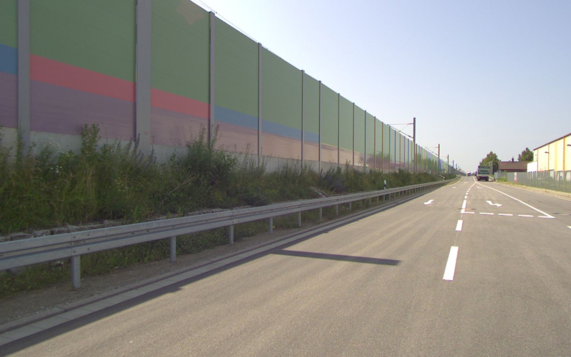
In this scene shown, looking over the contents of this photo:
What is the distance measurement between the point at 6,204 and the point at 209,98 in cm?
789

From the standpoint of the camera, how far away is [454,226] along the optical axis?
469 inches

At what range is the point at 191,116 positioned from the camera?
1267 centimetres

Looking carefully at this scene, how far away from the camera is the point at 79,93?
354 inches

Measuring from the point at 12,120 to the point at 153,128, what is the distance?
3.88 m

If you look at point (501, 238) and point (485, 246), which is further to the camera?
point (501, 238)

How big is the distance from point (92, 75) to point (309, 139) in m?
13.9

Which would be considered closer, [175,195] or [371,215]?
[175,195]

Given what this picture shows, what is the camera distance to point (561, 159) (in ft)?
245

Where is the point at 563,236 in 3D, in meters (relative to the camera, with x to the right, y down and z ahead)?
(6.84, 1.38, 10.06)

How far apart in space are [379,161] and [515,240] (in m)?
29.9

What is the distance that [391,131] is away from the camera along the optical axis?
4432cm

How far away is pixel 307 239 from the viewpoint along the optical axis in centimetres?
984

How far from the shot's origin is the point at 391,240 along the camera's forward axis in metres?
9.40

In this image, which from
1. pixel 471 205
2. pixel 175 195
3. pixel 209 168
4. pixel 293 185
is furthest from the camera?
pixel 471 205

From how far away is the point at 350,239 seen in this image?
9766mm

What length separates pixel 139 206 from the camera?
8508 millimetres

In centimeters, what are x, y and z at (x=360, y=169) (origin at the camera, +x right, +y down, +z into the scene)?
(599, -70, 3215)

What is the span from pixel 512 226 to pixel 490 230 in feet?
4.62

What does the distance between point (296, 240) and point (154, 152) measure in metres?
4.50

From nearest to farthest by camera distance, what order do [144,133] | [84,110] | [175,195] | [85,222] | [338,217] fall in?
1. [85,222]
2. [84,110]
3. [175,195]
4. [144,133]
5. [338,217]

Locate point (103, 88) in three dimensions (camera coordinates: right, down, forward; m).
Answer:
(-4.42, -2.11, 9.59)

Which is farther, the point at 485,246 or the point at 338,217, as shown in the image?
the point at 338,217
